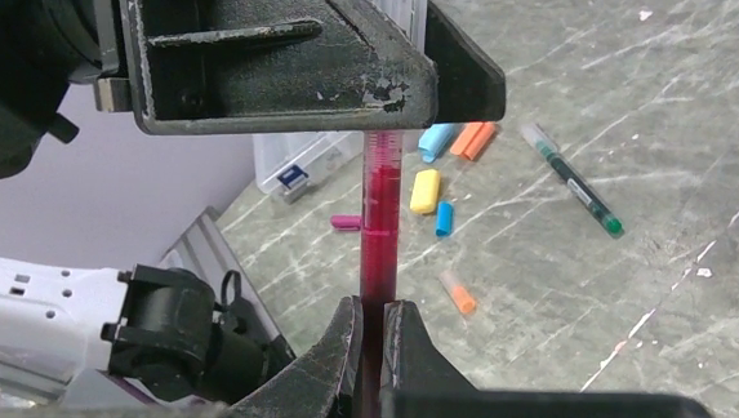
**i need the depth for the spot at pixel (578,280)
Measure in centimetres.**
38.2 centimetres

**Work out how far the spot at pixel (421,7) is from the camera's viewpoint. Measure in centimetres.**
13.9 centimetres

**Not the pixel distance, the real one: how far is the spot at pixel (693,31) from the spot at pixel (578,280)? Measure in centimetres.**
23.2 centimetres

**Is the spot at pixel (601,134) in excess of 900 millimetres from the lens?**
no

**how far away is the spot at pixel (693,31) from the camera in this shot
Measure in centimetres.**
44.1 centimetres

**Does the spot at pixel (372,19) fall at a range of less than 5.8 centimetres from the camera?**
no

